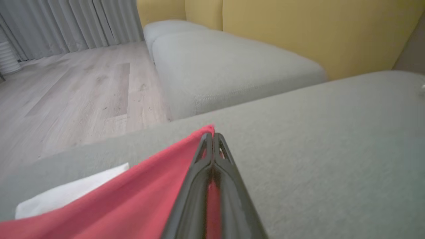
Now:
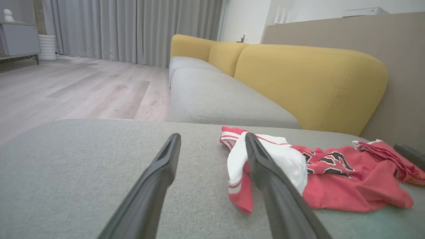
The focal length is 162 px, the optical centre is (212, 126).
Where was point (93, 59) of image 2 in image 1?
[61, 56]
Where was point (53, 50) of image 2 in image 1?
[14, 59]
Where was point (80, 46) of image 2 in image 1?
[42, 45]
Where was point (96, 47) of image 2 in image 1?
[58, 40]
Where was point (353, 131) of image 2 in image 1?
[388, 64]
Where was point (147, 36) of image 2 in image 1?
[108, 9]
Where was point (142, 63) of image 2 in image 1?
[115, 43]
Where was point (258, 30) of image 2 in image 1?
out of view
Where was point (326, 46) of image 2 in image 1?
out of view
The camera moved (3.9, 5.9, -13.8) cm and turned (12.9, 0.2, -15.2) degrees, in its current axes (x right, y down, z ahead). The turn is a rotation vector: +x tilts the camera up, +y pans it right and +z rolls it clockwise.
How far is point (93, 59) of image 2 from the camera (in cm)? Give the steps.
Same point in image 1: (61, 56)
Lens distortion: too large to triangulate
Depth ≈ 282.4 cm
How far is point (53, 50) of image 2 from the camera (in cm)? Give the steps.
Same point in image 1: (14, 59)
Lens distortion: too large to triangulate
Depth ≈ 222.5 cm
